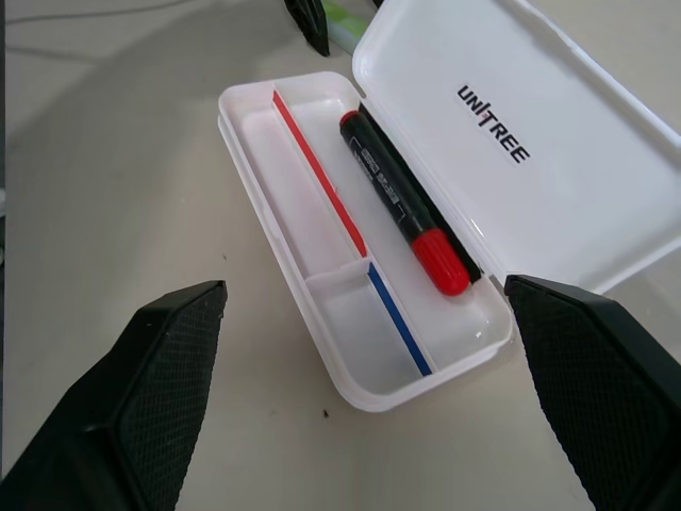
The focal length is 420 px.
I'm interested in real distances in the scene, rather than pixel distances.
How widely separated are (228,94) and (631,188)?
20.6 cm

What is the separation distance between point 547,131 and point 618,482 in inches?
6.16

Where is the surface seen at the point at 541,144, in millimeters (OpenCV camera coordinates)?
(91, -49, 185)

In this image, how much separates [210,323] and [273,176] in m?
0.15

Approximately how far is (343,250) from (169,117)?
0.14m

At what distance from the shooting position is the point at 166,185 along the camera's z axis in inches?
8.91

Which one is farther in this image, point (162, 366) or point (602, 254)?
point (602, 254)

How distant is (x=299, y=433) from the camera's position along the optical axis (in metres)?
0.17

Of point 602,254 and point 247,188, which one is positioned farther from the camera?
point 247,188

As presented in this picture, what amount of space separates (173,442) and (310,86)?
9.25 inches

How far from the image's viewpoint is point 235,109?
0.817 ft

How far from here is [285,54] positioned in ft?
0.99

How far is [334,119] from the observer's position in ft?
0.84

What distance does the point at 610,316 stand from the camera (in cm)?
7.0

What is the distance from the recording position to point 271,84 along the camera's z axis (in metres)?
0.25

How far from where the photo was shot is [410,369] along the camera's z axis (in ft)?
0.60

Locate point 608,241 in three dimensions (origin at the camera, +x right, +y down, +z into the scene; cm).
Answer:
(10.9, -0.6, 16.6)

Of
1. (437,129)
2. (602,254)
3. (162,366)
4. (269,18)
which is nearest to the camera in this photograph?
(162,366)

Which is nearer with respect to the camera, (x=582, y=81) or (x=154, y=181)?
(x=582, y=81)

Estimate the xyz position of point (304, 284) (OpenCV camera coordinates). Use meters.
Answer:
(-0.013, 0.013, 0.188)

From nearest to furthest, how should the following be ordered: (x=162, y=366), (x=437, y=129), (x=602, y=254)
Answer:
1. (x=162, y=366)
2. (x=602, y=254)
3. (x=437, y=129)

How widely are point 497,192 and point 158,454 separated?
0.18m

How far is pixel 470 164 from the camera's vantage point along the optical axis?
0.686 feet
